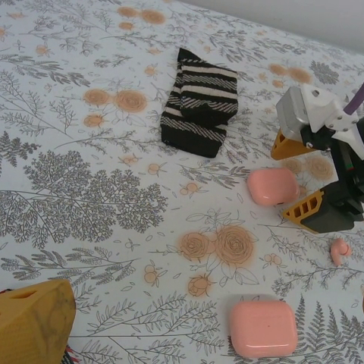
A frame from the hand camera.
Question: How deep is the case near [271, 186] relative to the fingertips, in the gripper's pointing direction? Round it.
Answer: 0.23 meters

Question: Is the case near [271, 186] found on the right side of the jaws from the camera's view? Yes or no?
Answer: yes

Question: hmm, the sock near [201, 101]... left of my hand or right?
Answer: left

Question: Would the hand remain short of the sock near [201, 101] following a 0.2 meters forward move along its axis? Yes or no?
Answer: yes

